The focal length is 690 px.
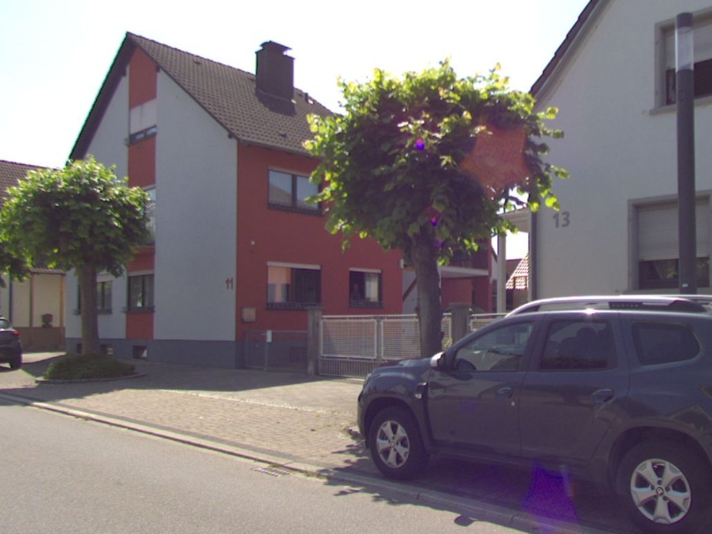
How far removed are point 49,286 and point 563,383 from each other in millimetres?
32009

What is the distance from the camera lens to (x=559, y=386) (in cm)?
513

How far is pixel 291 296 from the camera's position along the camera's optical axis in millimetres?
23131

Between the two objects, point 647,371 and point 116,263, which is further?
point 116,263

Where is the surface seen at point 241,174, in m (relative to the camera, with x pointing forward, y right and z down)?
(19.41, -3.04, -2.43)

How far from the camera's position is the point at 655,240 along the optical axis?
10.3 m

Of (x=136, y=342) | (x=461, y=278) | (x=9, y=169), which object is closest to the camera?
(x=136, y=342)

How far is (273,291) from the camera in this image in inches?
802

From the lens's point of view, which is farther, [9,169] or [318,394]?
[9,169]

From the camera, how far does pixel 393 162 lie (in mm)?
9223

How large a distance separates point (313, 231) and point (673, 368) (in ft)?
55.0

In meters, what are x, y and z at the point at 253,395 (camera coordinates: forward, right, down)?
(12.96, -1.86, 2.32)

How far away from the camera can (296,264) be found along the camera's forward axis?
20461mm

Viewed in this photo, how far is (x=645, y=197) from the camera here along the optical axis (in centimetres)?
1034

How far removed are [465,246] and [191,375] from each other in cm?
960

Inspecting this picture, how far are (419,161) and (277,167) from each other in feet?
40.5

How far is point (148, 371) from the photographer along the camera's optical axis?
19.2 m

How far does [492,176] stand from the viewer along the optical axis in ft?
26.4

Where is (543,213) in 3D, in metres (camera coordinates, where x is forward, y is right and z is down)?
(11.72, 3.28, -0.92)

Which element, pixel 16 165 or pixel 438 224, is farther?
pixel 16 165

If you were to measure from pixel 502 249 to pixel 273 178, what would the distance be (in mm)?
8674

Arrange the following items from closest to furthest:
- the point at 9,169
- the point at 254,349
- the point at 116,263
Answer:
the point at 116,263 → the point at 254,349 → the point at 9,169

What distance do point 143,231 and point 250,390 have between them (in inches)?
255
